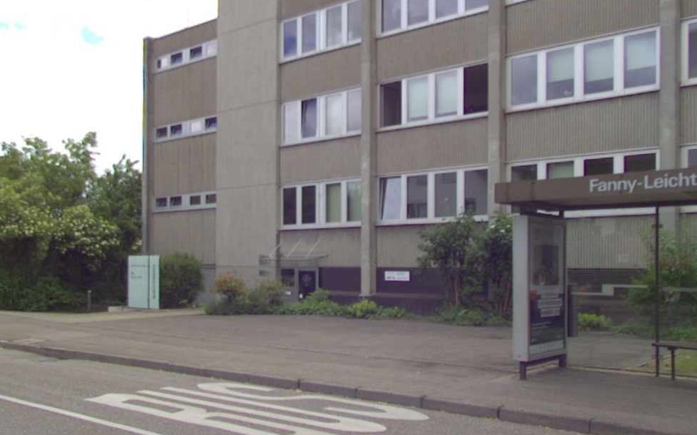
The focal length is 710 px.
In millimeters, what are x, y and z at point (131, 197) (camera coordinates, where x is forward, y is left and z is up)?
(34337, 10593, 959)

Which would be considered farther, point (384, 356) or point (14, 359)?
point (14, 359)

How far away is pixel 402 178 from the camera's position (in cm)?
2463

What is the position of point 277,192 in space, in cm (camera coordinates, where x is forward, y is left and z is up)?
(2815, 281, 95)

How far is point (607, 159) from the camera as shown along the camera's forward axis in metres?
20.5

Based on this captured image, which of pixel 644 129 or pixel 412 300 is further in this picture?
pixel 412 300

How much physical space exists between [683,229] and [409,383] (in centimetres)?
1226

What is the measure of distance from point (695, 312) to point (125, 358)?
1273 centimetres

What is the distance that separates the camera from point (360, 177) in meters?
25.5

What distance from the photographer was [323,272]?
87.2 feet

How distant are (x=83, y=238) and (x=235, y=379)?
21.3 meters

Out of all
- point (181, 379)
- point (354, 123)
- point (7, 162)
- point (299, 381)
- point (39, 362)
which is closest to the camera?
point (299, 381)

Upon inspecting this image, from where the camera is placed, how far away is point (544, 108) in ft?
71.4

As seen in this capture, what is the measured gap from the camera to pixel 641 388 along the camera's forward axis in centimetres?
930

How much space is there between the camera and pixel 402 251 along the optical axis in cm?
2448

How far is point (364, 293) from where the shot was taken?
24941mm

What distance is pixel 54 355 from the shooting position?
14511 millimetres

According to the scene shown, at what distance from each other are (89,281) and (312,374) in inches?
901

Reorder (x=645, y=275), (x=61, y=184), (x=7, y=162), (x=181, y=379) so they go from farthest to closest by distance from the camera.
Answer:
1. (x=7, y=162)
2. (x=61, y=184)
3. (x=645, y=275)
4. (x=181, y=379)

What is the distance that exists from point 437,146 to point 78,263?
16443mm

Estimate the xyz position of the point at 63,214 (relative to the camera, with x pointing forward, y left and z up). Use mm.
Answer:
(34282, 14024, 150)

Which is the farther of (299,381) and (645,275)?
(645,275)

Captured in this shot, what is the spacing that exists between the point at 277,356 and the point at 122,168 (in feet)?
79.2
